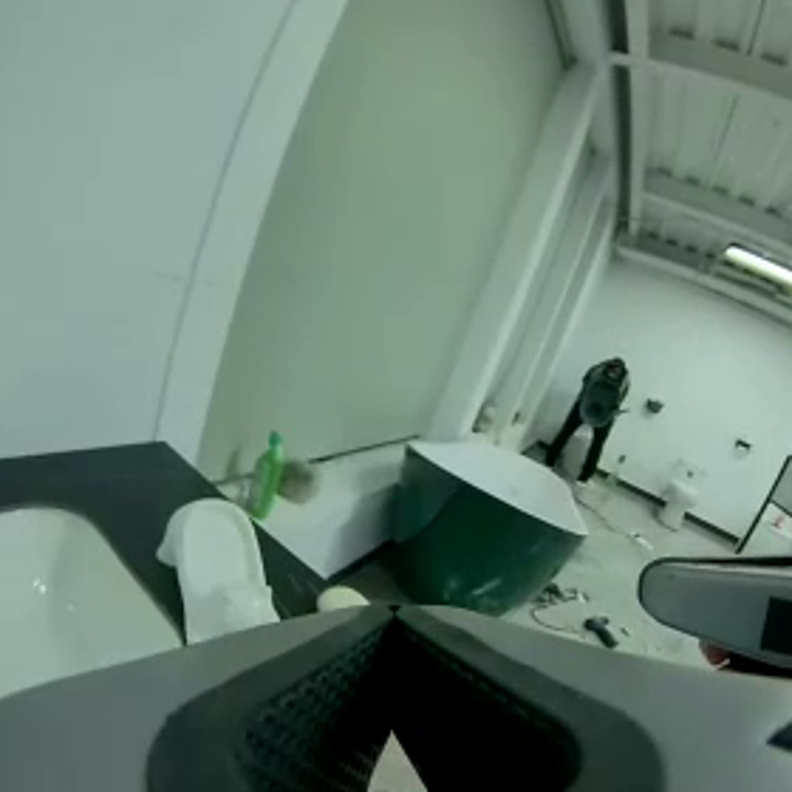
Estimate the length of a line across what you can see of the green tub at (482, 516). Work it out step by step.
True span ≈ 67.8 cm
Opposite edges: (387, 511), (580, 542)
Span in pixels = √((580 - 387)² + (542 - 511)²) = 195 px
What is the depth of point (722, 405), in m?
4.140
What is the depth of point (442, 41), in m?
0.980
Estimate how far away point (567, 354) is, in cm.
479.4
